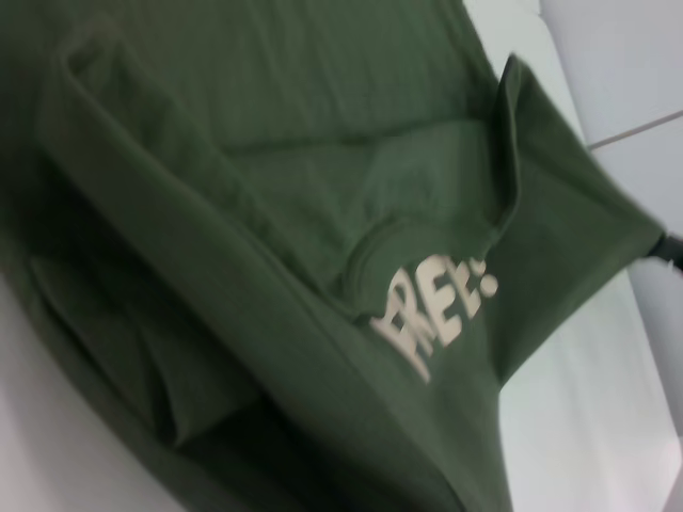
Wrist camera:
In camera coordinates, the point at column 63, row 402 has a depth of 8.1 inches.
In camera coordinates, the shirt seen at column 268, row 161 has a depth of 12.4 inches.
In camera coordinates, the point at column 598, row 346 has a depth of 25.9 inches.
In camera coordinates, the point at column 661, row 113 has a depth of 31.8 inches.
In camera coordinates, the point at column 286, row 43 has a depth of 14.0 inches.
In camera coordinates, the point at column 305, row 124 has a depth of 13.7 inches.
